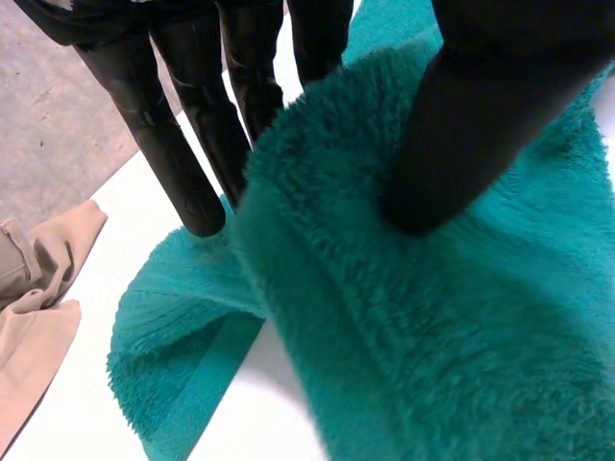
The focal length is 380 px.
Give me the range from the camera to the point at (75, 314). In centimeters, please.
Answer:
Roughly 31.1 centimeters.
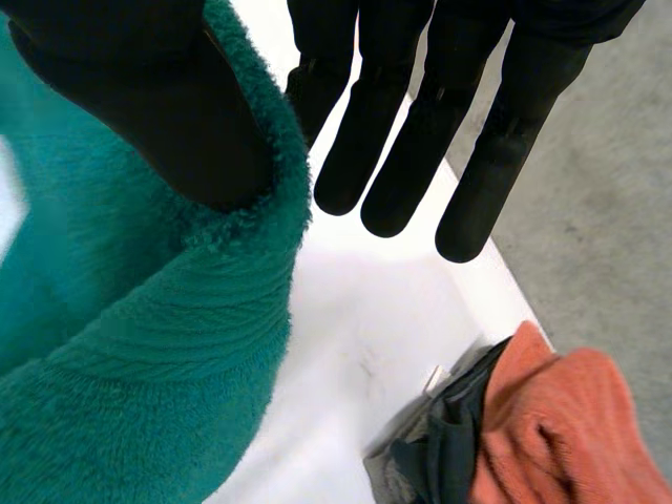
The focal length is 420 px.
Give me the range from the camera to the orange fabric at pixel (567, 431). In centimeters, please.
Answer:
Roughly 23.1 centimeters.
